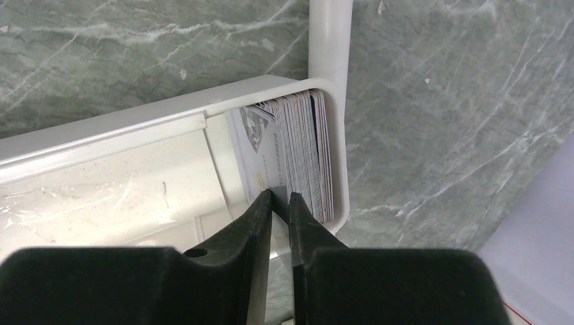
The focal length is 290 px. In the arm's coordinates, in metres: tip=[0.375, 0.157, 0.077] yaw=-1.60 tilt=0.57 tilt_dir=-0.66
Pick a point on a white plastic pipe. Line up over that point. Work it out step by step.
White plastic pipe: pixel (336, 49)
Spot straight below the gripper: (270, 182)
Error right in the image ~ 0.059 m
Error up in the image ~ 0.067 m
Image right, in the arm's axes = (cos(yaw), sin(yaw)) = (cos(-1.60), sin(-1.60)) = (-0.029, -1.000)
Image up, in the arm's axes = (-sin(yaw), cos(yaw)) = (1.000, -0.029)
Move = error right * image right + error up * image up = 0.059 * (-0.029, -1.000) + 0.067 * (1.000, -0.029) = (0.065, -0.061) m
Target = tip + move = (0.375, 0.157) + (0.065, -0.061) = (0.440, 0.096) m
Distance to move = sqrt(0.065**2 + (-0.061)**2) = 0.089 m
Lined up before the move (within 0.02 m)? 0.089 >= 0.02, so no
